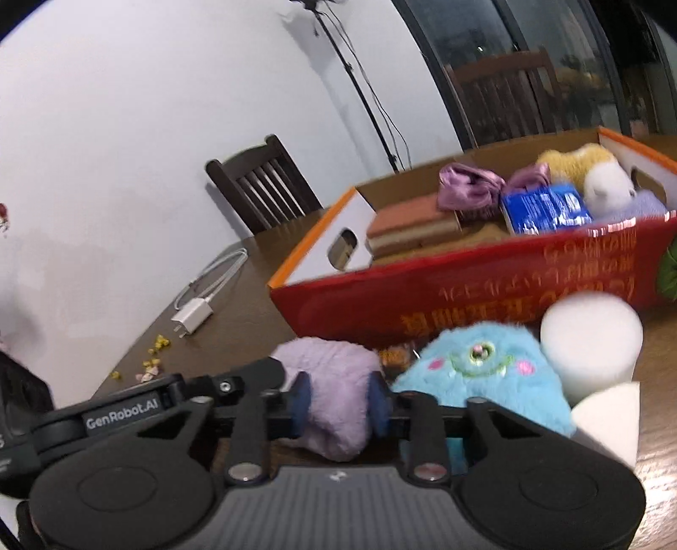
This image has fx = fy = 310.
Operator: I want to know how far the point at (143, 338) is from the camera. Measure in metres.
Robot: ~0.55m.
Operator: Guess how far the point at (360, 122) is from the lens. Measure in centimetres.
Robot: ~163cm.
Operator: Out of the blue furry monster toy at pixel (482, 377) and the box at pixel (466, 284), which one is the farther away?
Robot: The box.
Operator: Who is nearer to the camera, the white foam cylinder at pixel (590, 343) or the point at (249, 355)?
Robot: The white foam cylinder at pixel (590, 343).
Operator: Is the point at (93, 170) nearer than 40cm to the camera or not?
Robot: No.
